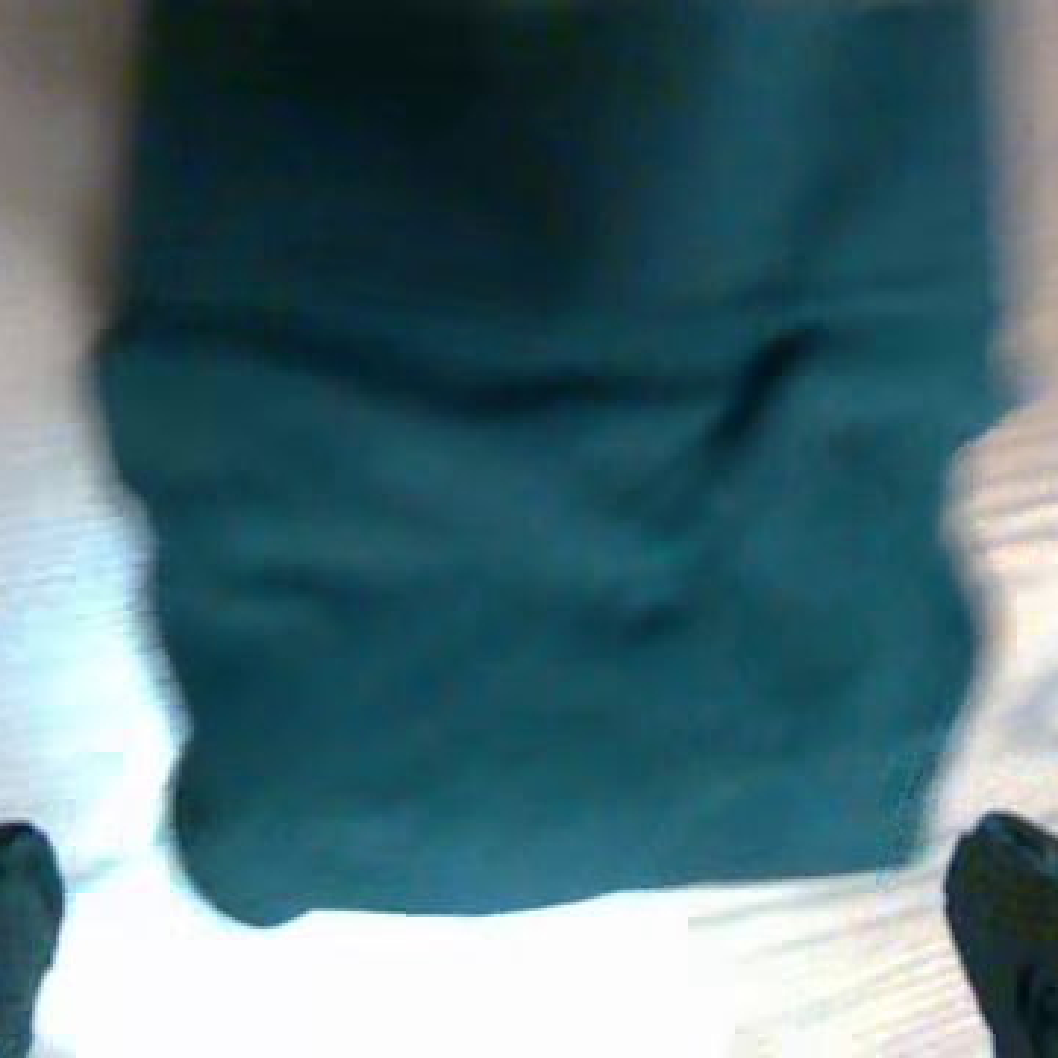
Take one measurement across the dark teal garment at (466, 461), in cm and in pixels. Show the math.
Physical size ≈ 21.1 cm
Opposite edges: (119, 461), (950, 461)
Size in the image = 950 − 119 = 831 px
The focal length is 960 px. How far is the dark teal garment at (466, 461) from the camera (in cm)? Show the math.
Distance = focal length × physical size / size in the image = 960 × 21.1 / 831 = 24.4 cm
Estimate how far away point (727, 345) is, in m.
0.24
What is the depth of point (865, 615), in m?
0.26
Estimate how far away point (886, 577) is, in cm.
26.1
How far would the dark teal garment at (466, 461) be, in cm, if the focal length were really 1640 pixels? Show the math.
Distance = focal length × physical size / size in the image = 1640 × 21.1 / 831 = 41.6 cm
